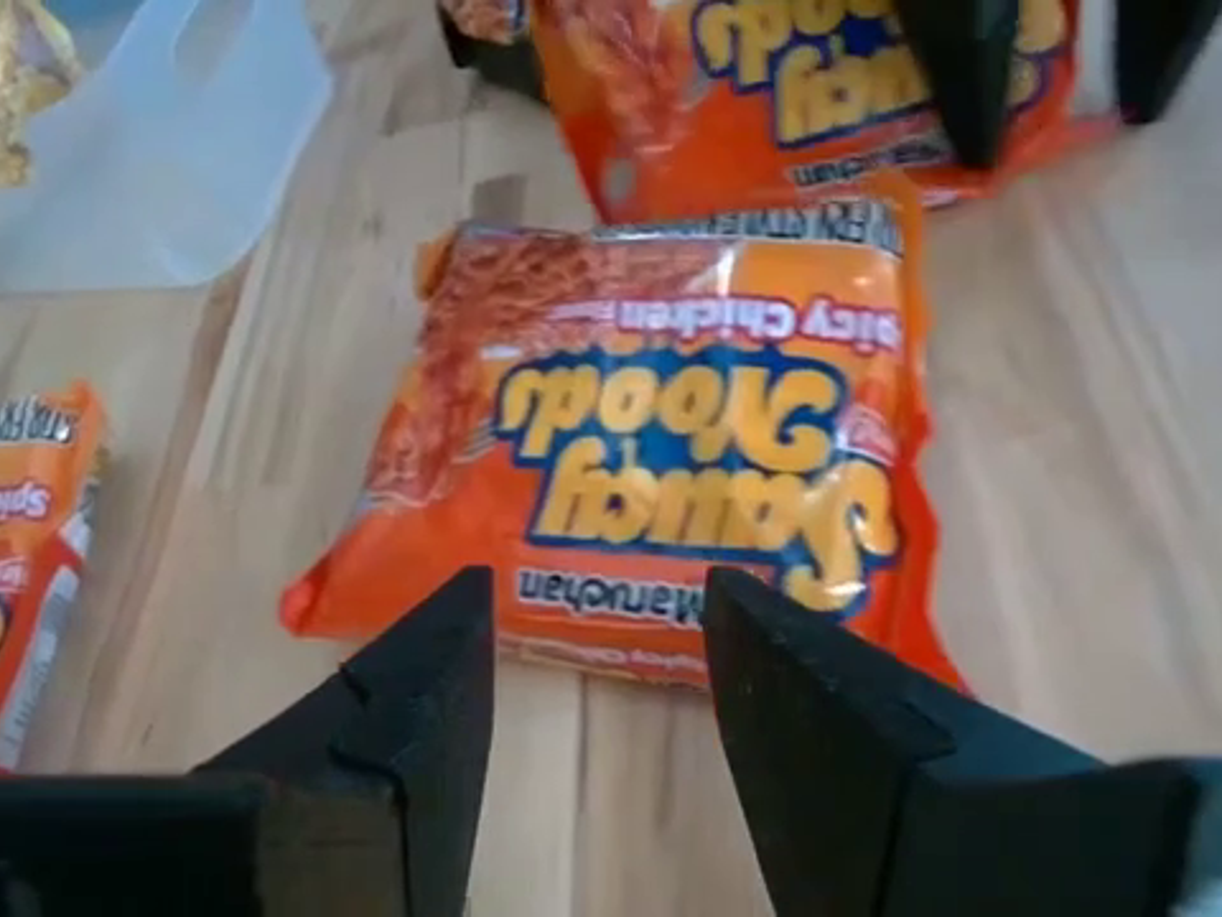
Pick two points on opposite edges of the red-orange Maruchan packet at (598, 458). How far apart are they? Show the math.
Actual size ≈ 12.2 cm
Opposite edges: (366, 477), (925, 432)
Apparent size = √((925 - 366)² + (477 - 432)²) = 561 px
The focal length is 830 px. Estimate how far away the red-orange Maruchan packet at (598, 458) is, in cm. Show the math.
Distance = focal length · actual size / apparent size = 830 · 12.2 / 561 = 18.0 cm
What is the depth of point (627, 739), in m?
0.177
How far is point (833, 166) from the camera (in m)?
0.206
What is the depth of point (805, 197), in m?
0.207
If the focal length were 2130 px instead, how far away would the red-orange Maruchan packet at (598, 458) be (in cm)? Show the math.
Distance = focal length · actual size / apparent size = 2130 · 12.2 / 561 = 46.3 cm
